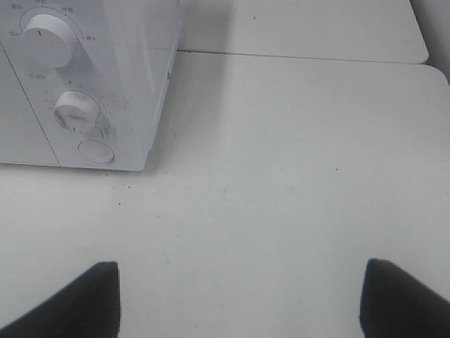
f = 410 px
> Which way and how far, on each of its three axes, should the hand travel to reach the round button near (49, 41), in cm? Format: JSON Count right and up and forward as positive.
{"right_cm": -13.9, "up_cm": 6.0, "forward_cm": 23.2}
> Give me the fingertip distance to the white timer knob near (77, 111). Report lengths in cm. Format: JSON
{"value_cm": 30.3}
